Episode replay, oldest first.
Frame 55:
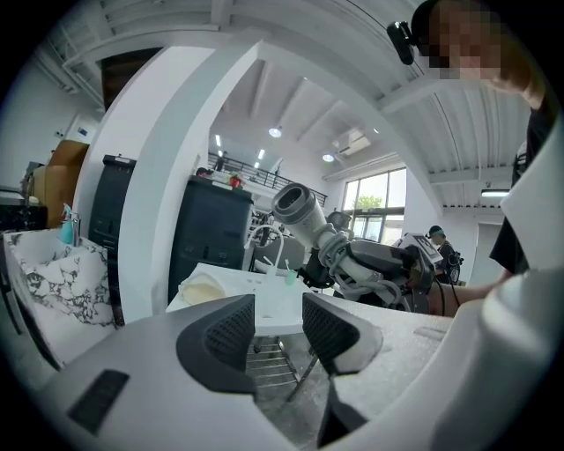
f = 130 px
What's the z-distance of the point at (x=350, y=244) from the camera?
17.0 centimeters
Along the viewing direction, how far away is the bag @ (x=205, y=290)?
46.6 centimeters
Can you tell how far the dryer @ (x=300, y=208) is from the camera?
19.5 centimeters
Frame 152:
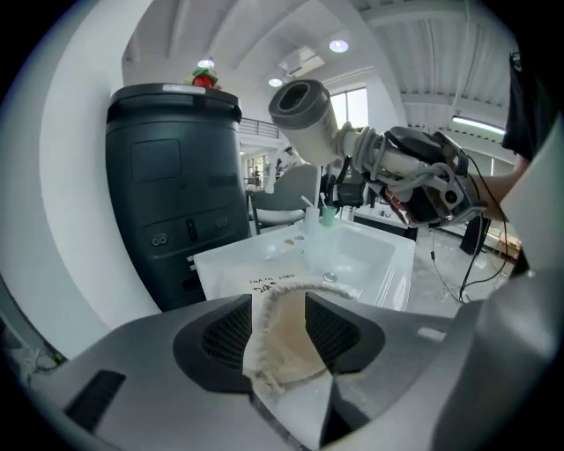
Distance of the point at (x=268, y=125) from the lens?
587.1 centimeters
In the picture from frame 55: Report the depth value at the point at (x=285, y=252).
107.2 centimeters
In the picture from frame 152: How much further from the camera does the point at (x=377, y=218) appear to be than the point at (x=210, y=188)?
45.7 centimeters
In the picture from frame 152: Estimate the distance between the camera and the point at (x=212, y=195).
46.0 centimeters
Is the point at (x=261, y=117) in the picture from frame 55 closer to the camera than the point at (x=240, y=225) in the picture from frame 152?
no
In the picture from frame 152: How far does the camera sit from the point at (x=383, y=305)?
22.0 centimeters
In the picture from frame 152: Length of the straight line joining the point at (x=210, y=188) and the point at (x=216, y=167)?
8.3 centimeters
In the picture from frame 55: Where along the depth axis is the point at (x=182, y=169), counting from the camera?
60.4 centimeters
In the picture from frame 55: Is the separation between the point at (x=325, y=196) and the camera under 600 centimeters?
no
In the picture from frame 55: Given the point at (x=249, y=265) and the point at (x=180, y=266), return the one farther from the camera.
the point at (x=249, y=265)
